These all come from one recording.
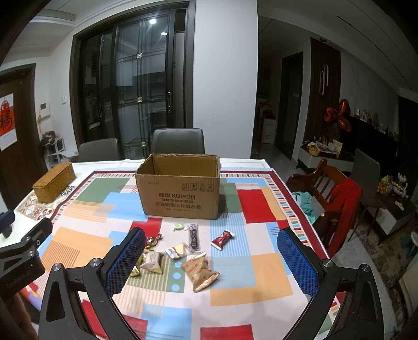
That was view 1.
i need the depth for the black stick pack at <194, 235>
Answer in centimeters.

40.9cm

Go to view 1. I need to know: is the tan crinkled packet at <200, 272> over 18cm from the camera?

yes

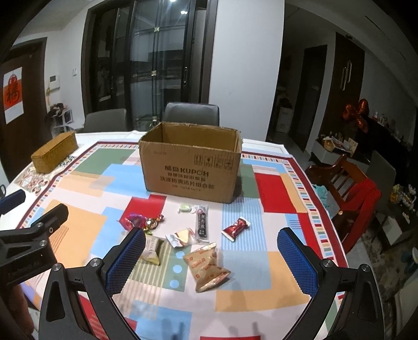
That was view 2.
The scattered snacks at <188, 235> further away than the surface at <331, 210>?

no

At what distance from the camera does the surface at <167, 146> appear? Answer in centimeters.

33.1cm

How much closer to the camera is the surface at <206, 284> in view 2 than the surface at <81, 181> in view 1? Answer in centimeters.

42.2cm

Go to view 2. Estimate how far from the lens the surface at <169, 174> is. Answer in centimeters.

37.7cm

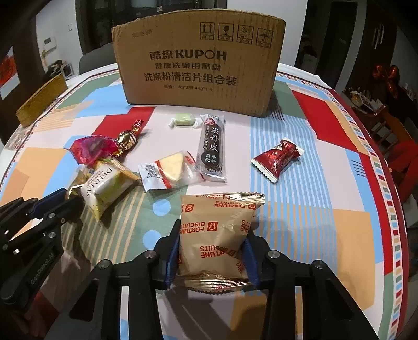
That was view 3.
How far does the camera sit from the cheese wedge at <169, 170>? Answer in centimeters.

15.2cm

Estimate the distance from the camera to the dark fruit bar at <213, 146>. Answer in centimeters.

16.3cm

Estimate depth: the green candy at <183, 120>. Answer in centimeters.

20.0cm

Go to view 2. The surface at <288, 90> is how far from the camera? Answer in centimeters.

307.1cm

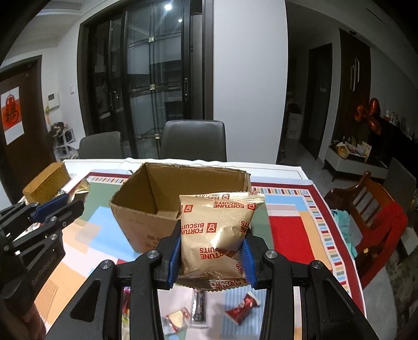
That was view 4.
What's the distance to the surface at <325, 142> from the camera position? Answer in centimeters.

209.4cm

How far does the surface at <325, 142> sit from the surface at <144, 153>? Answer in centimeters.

264.9cm

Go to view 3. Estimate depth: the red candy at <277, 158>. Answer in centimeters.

15.5cm

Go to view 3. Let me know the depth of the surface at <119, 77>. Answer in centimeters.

35.9cm

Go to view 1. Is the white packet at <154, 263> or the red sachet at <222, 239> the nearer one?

the white packet

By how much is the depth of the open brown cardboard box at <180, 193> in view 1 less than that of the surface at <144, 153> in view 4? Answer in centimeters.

129.5cm

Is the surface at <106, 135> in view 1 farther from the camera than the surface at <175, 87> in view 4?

yes

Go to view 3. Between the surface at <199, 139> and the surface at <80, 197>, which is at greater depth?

the surface at <199, 139>

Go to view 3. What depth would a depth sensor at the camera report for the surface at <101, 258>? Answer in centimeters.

10.9cm

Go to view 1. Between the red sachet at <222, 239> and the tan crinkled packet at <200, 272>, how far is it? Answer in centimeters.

12.1cm

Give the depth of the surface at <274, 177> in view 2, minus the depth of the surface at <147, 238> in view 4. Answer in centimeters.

27.5cm

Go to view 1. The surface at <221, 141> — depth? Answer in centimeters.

158.8cm

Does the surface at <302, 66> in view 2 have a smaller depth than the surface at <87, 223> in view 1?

no

